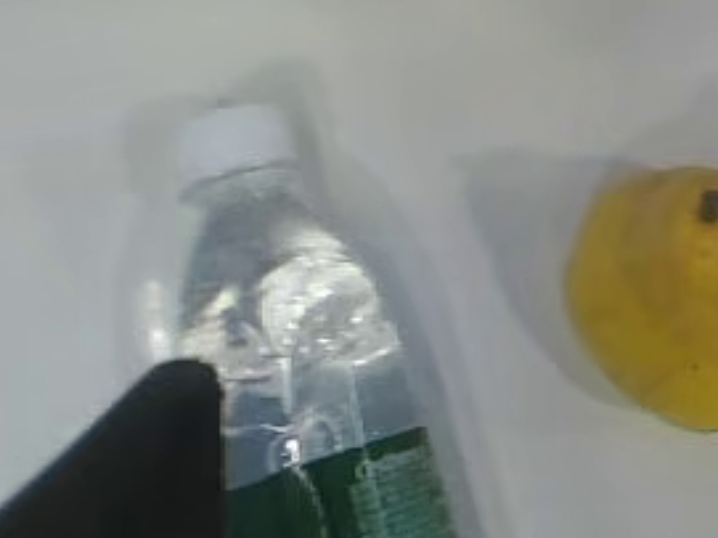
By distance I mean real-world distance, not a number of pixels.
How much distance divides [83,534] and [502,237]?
0.287m

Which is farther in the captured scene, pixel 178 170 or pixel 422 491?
pixel 178 170

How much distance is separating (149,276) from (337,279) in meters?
0.056

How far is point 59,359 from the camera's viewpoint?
0.367 m

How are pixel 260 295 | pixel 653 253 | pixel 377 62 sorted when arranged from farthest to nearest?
1. pixel 377 62
2. pixel 260 295
3. pixel 653 253

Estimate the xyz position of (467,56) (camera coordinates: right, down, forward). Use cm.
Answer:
(3.2, -6.2, 38.0)

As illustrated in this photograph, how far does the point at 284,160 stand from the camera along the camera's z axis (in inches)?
14.21

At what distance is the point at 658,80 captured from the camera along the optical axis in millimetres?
379

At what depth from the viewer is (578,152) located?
1.233 ft

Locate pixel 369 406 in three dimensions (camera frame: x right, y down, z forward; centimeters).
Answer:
(0.3, 3.4, 33.1)

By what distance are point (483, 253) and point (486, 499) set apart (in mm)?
67

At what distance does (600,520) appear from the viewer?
0.363m

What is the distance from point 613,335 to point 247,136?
0.370 feet

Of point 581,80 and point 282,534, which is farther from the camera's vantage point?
point 581,80

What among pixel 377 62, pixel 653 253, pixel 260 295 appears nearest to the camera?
pixel 653 253

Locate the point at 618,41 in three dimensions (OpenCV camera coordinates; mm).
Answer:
(78, -68, 381)

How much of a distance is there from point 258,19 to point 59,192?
0.074 m

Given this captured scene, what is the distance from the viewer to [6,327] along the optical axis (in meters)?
0.368

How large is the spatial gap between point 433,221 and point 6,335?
4.70 inches

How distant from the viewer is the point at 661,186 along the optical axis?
1.047ft

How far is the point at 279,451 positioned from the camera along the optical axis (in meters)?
0.322

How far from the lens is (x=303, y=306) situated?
0.344 meters
